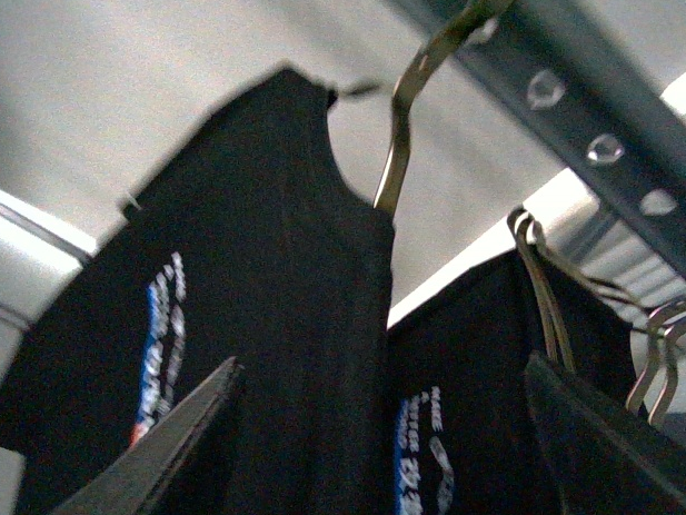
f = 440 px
What's the camera's distance to the point at [568, 385]?
Answer:
8.5 centimetres.
distance camera the point at [188, 405]
Answer:
8.0 centimetres.
What depth does the camera see the point at [225, 380] at?
Answer:
8.9 centimetres.
Work out how far the point at [623, 484] is from the camera's viewpoint.
Answer:
7.2 centimetres.
please estimate depth for the point at [600, 504]
Answer:
7.7 centimetres.
